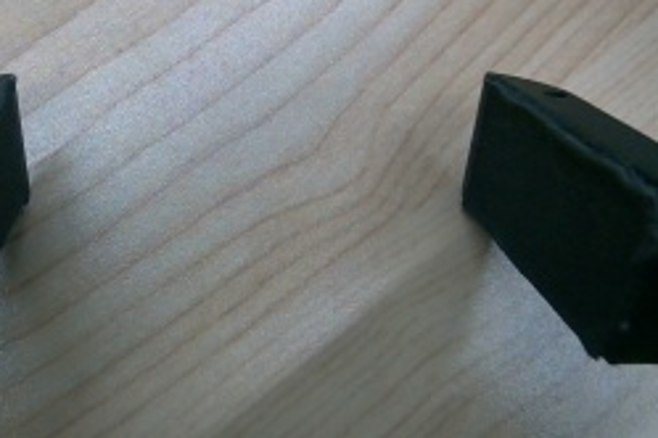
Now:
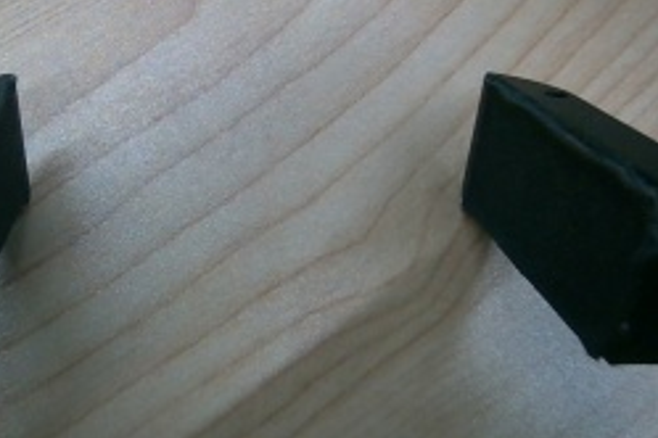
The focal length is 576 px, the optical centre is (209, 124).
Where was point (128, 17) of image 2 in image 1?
out of view
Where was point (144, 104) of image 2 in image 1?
[107, 38]
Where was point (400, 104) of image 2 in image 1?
[349, 31]
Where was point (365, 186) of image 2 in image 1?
[317, 104]
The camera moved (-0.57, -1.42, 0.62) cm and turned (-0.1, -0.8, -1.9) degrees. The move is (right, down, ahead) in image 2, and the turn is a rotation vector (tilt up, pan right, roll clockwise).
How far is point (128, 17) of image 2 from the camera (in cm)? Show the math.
Match in image 1: out of view, so can't triangulate
Depth: about 11.6 cm
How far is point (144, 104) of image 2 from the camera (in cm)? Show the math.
Match in image 1: (107, 38)
Lens distortion: small
Corrected for the turn = (107, 38) rotated by (0.1, 0.8, 1.9) degrees = (118, 34)
Disparity in y = 34 - 104 = -70 px
Pixels from centre = 34 - 124 = -90 px
Depth = (focal length * move down - pixels from centre * move ahead) / disparity = (576 * (-1.42) - (-90) * 0.62) / (-70) = (-817.92 - (-55.8)) / (-70) = -762.12 / (-70) = 10.9 cm
